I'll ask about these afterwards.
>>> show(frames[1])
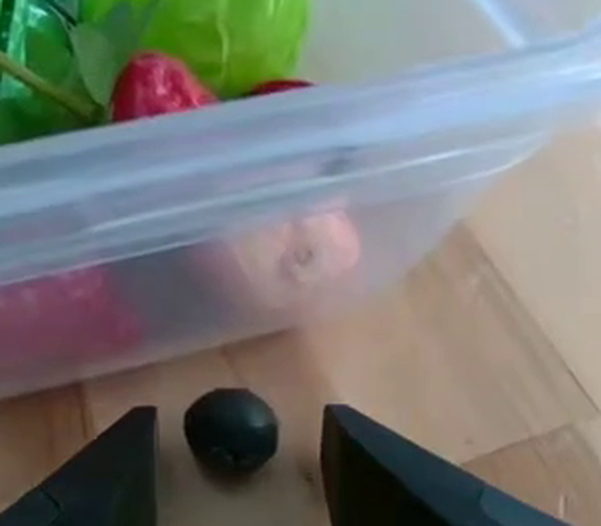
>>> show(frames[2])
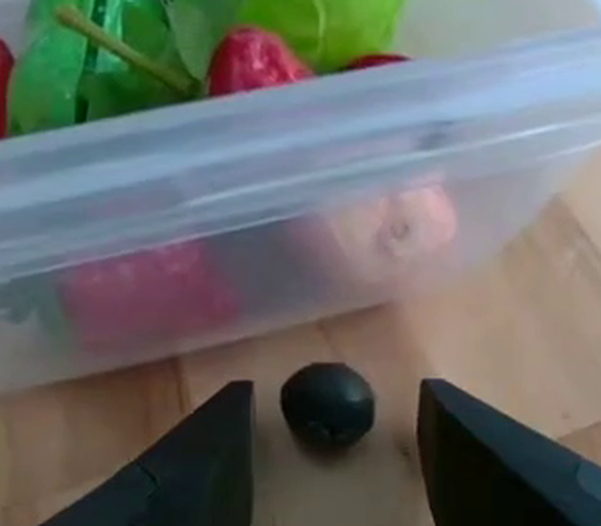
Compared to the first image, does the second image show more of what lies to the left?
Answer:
Yes
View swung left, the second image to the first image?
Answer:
No
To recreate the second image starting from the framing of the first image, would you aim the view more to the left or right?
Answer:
Left
